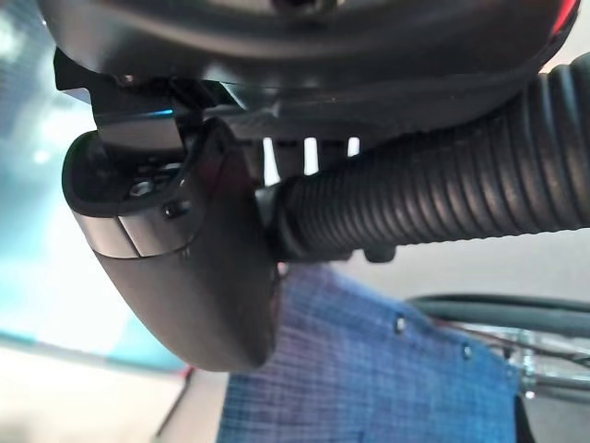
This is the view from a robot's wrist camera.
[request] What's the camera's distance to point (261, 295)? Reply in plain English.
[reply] Estimated at 7.9 cm.
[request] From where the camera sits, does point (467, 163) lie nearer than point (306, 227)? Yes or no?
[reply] yes
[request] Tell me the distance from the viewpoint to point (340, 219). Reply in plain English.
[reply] That's 7.3 cm.
